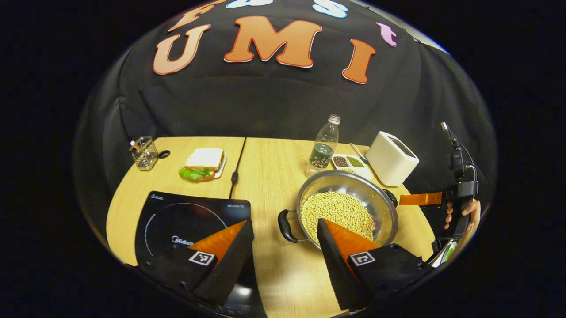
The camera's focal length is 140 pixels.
From where the picture was taken, the pot near (376, 194) is about 0.313 metres away.
Measured point to point, pixel (349, 111) and the pot near (376, 194) are 0.408 metres apart.
Of pixel (186, 109) and pixel (311, 187), the more remote from the camera is pixel (186, 109).
Measured from the camera, pixel (347, 238) is 0.092 metres away.
From the camera's viewpoint, the closer of pixel (349, 111) and pixel (300, 80) is pixel (300, 80).
